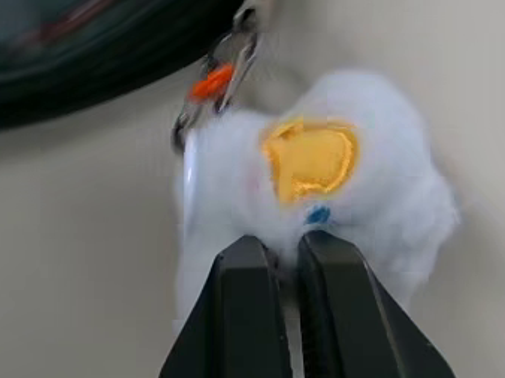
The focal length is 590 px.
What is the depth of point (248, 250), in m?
0.09
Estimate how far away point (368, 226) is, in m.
0.10
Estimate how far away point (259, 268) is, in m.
0.08
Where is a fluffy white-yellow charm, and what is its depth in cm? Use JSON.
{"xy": [329, 184], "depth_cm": 9.6}
